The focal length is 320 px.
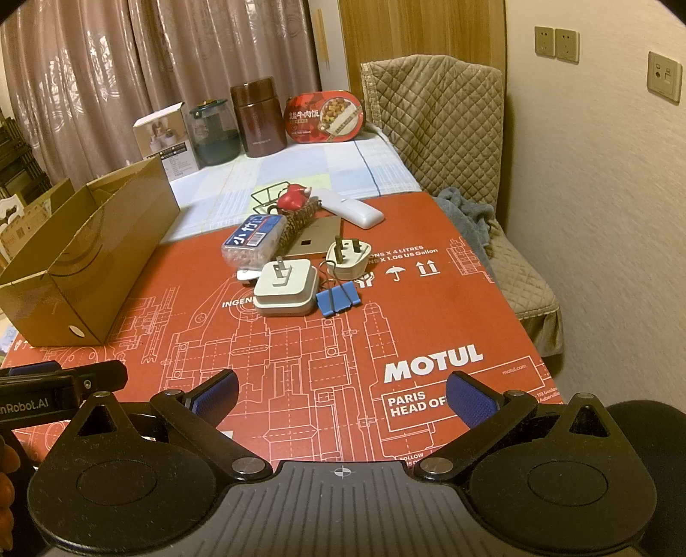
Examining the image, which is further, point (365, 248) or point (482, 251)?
point (482, 251)

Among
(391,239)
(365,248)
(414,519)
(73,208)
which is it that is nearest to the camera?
(414,519)

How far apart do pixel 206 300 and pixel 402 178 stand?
0.378 metres

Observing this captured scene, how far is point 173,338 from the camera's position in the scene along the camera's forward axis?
1.074 feet

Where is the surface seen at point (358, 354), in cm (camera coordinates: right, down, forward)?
(1.5, 5.2, 28.5)

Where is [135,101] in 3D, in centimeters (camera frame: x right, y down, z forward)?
(-110.9, -104.4, 121.1)

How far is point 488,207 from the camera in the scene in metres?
0.823

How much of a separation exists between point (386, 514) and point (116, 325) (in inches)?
17.43

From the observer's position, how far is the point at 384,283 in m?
0.347

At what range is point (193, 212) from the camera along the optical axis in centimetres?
55.4

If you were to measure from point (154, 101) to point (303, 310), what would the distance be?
1590 millimetres

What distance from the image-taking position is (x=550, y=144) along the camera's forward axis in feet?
2.189

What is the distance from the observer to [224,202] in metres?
0.559

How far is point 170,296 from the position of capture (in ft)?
1.262

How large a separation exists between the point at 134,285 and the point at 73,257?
0.137 metres

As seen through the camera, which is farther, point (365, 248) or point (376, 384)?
point (365, 248)

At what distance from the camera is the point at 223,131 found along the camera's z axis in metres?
0.687

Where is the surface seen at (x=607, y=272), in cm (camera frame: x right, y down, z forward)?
(64.6, -5.8, 58.1)

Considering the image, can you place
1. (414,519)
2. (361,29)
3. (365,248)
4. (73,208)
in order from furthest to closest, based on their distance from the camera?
(361,29)
(73,208)
(365,248)
(414,519)

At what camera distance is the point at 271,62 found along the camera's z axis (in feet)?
4.069

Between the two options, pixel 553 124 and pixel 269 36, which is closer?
pixel 553 124

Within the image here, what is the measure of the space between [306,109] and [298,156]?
0.139 meters

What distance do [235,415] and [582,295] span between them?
2.854 ft
